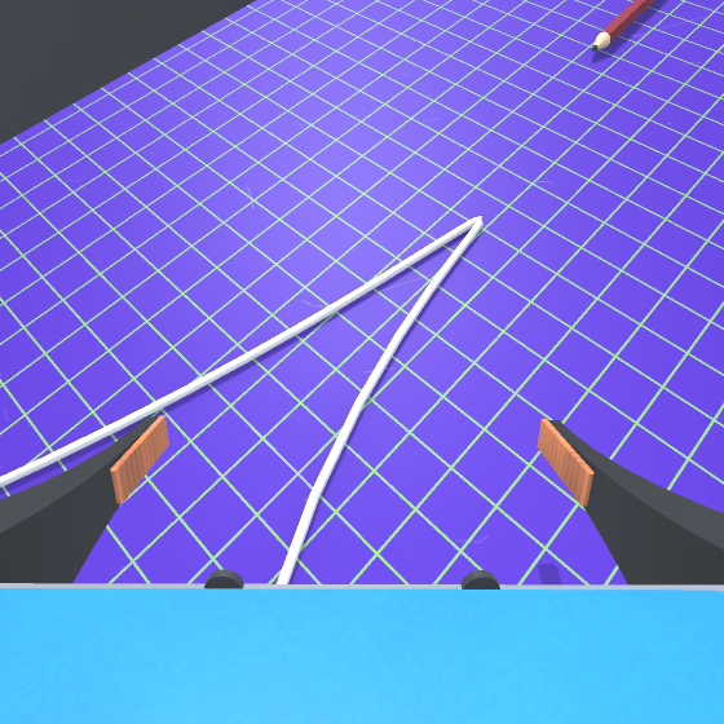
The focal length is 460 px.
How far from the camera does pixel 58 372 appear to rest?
194 millimetres

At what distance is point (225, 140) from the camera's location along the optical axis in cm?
25.7

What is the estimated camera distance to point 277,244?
22.0 cm

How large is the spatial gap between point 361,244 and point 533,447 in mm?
118

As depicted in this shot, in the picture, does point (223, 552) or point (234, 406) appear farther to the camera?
point (234, 406)

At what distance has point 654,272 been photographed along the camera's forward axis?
0.20m

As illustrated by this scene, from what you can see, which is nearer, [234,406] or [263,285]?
[234,406]

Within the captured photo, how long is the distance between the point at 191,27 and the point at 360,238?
0.53m

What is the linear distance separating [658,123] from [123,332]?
0.955ft

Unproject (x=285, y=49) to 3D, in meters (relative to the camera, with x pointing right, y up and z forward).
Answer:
(-0.050, 0.201, 0.295)

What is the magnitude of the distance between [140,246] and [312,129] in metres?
0.11

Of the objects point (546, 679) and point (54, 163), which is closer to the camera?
point (546, 679)

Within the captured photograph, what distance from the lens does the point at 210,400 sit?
0.606ft

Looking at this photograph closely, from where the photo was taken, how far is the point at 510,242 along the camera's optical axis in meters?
0.21

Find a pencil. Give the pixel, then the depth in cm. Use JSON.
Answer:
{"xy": [621, 23], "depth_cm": 27.2}

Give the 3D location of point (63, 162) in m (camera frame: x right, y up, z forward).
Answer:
(-0.167, 0.112, 0.256)

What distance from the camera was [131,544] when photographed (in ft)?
0.53

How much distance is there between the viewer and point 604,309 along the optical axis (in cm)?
19.4
